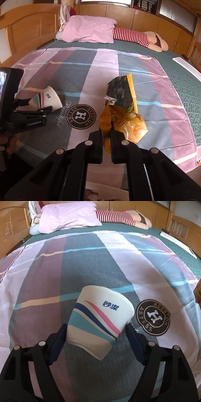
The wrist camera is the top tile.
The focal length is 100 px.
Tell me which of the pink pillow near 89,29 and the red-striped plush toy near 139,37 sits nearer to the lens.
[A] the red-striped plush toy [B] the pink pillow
B
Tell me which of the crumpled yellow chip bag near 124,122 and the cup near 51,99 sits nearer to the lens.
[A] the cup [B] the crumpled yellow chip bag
B
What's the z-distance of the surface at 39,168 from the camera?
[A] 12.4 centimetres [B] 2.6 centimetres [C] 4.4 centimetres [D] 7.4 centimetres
C
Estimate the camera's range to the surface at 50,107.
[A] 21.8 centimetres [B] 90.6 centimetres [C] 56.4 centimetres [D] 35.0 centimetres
A
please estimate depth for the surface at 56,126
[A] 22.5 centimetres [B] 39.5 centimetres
A
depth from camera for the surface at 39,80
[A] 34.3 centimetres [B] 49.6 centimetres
A
